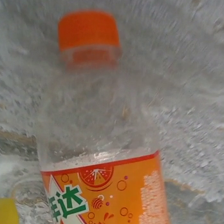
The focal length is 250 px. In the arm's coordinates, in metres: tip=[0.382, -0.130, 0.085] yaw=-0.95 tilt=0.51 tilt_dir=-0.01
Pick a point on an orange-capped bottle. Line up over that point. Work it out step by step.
Orange-capped bottle: at (104, 202)
Going straight down, the gripper lands at: (132, 200)
Gap right in the image ≈ -0.011 m
Gap up in the image ≈ 0.000 m
Image right, in the arm's axes = (cos(yaw), sin(yaw)) = (cos(-0.95), sin(-0.95)) = (0.582, -0.813)
Image up, in the arm's axes = (-sin(yaw), cos(yaw)) = (0.813, 0.582)
Move = gap right × image right + gap up × image up = -0.011 × (0.582, -0.813) + 0.000 × (0.813, 0.582) = (-0.006, 0.009) m
Goal = tip + move = (0.382, -0.130) + (-0.006, 0.009) = (0.376, -0.121) m
Length of the move = √((-0.006)² + 0.009²) = 0.011 m
Lined up before moving (within 0.02 m)? 0.011 < 0.02, so yes
